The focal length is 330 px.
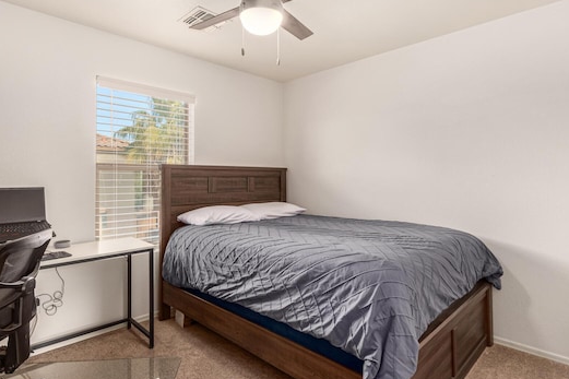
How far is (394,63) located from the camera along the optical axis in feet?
10.5

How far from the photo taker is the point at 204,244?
8.05ft

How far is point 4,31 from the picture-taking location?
2251 millimetres

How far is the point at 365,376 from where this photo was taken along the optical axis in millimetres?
1472

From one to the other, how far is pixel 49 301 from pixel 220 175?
1.75m

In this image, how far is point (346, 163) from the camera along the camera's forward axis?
142 inches

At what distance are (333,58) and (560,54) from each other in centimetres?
182

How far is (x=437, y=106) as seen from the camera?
295 cm

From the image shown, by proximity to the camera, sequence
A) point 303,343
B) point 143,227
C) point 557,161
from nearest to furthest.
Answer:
point 303,343, point 557,161, point 143,227

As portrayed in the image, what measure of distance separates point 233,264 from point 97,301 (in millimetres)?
1405

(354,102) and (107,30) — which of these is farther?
(354,102)

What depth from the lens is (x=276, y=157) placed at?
4.24 meters

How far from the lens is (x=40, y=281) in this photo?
8.01 ft

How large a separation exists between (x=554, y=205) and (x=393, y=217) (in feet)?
3.95

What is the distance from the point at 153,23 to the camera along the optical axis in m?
2.57

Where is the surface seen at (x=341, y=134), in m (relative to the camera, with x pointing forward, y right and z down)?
(3.66, 0.62, -0.61)

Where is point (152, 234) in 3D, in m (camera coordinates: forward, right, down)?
(3.16, -1.26, 0.42)

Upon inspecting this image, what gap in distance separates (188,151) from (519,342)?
3263 mm

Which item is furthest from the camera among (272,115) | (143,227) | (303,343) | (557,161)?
(272,115)

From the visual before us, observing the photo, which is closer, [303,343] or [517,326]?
[303,343]

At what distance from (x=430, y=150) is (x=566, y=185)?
96 cm

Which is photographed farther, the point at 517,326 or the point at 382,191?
the point at 382,191

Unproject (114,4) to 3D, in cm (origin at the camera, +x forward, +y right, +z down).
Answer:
(229, -122, -132)
